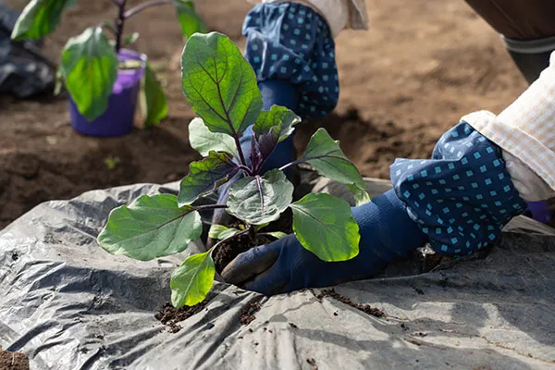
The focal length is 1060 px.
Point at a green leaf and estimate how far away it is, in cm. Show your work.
Pixel: (220, 83)
Edges: (196, 33), (242, 131)
Apparent size = sqrt((242 - 196)^2 + (131 - 33)^2) = 108 px
Physical size: about 9.3 cm
Depth = focal length * physical size / apparent size = 1060 * 9.3 / 108 = 91.3 cm
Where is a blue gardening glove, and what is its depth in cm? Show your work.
Pixel: (318, 273)
Edges: (226, 280), (416, 225)
Apparent size = sqrt((416 - 226)^2 + (280 - 225)^2) = 198 px
Physical size: about 18.0 cm
Depth = focal length * physical size / apparent size = 1060 * 18.0 / 198 = 96.4 cm
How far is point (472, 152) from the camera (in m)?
0.904
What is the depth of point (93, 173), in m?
1.415
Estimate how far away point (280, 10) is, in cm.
107.2
